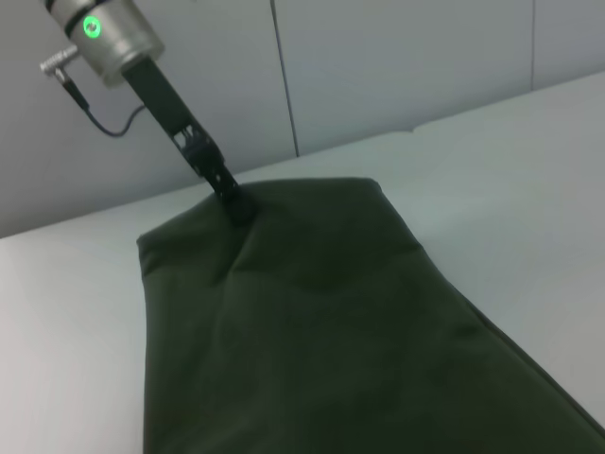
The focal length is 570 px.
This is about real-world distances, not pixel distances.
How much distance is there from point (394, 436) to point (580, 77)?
0.795 metres

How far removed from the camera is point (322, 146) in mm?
808

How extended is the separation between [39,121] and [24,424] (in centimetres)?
41.4

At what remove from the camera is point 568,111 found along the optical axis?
0.774 meters

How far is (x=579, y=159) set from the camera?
0.629 metres

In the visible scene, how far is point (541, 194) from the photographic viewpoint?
56.8cm

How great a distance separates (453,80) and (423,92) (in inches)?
1.94

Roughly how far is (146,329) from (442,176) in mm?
366

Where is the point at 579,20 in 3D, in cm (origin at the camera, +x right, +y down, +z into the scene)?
(40.9, -31.5, 87.4)

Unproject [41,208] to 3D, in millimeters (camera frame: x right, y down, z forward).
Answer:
(-334, -25, 723)

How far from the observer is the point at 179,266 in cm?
52.1

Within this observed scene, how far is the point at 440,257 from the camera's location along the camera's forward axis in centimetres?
49.2

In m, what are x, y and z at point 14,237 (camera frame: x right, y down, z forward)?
(-0.343, 0.011, 0.677)

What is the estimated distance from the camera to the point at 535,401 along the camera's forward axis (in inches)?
12.97

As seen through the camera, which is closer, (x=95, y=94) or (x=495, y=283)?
(x=495, y=283)

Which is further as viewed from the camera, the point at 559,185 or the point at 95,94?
the point at 95,94

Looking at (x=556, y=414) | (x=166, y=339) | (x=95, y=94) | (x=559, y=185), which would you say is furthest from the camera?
(x=95, y=94)

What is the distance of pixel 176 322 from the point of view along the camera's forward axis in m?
0.448

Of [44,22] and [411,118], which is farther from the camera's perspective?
[411,118]

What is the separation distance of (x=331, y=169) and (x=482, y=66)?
307 millimetres

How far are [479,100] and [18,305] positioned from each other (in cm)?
67.9

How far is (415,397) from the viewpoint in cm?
34.5

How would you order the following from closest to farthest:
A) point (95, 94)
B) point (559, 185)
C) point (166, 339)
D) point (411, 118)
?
point (166, 339), point (559, 185), point (95, 94), point (411, 118)
